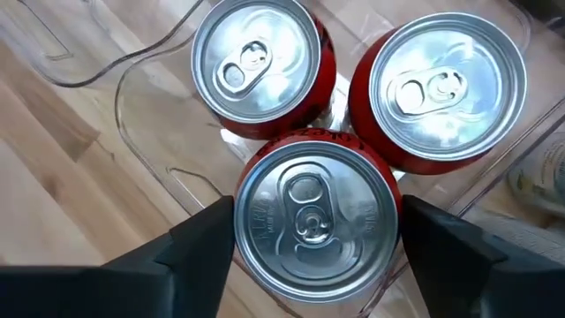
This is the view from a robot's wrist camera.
distance the surface at <417, 102> to the surface at <336, 104>:
133 millimetres
the surface at <177, 300>-to-surface at <228, 53> depth gap:
52 millimetres
closer to viewer the surface at <336, 104> vs the surface at <508, 95>:
the surface at <508, 95>
the surface at <417, 102> distance to camera:
104 millimetres
the surface at <351, 156> or the surface at <185, 69> farther away:
the surface at <185, 69>
straight-line distance the surface at <185, 69> to the surface at <228, 53>:
165 millimetres
